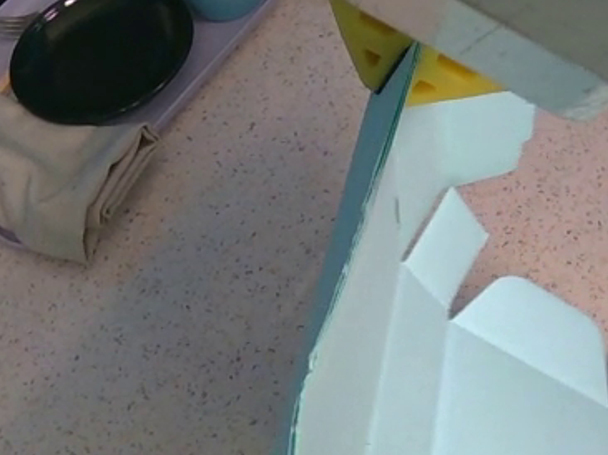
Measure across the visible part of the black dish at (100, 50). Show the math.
Real span ~ 14.8 cm
Edges: (10, 77), (193, 28)
Span in pixels = sqrt((193 - 10)**2 + (77 - 28)**2) = 189 px
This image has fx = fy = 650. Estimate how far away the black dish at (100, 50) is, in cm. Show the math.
Distance = focal length * real span / span in pixels = 650 * 14.8 / 189 = 50.9 cm
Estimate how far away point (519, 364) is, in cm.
30.9
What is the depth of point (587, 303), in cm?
36.7
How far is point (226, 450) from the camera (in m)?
0.37
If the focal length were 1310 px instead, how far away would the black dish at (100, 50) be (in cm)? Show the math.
Distance = focal length * real span / span in pixels = 1310 * 14.8 / 189 = 102.6 cm
